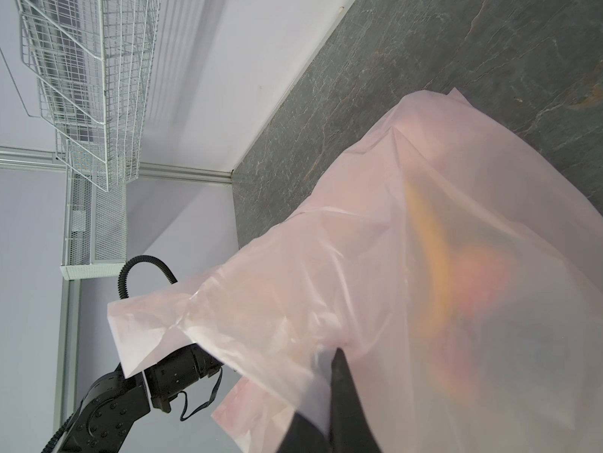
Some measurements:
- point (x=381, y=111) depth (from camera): 34 centimetres
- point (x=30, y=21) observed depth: 40 centimetres
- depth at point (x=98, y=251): 64 centimetres
